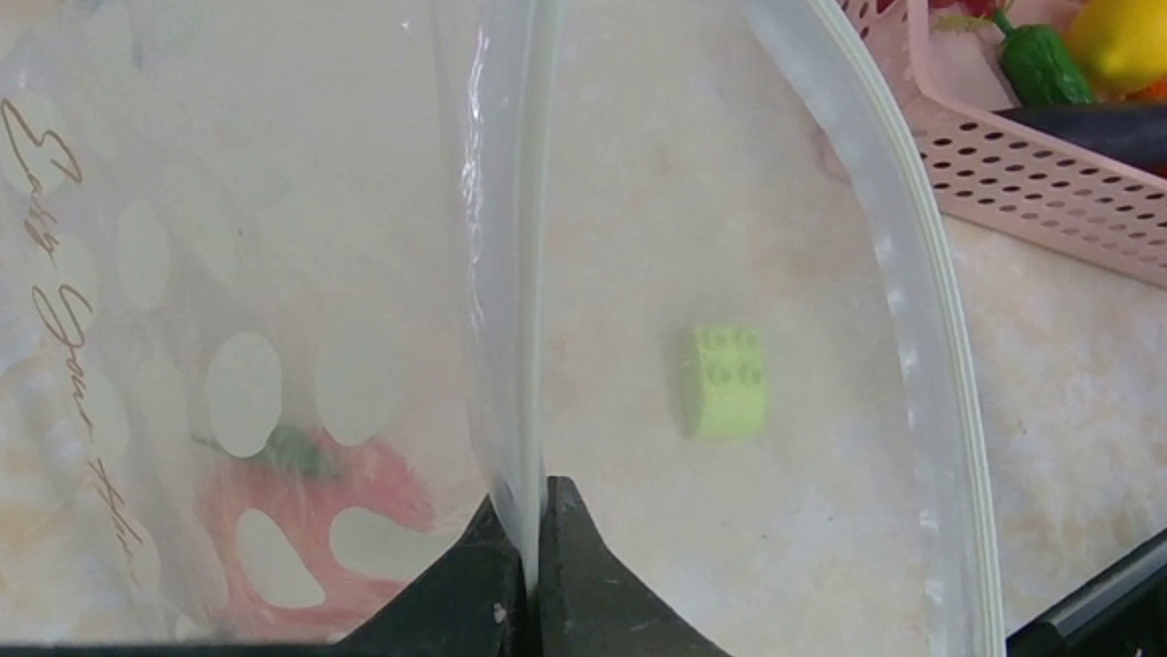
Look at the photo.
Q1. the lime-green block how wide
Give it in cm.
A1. 4 cm.

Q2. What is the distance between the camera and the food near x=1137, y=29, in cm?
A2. 49 cm.

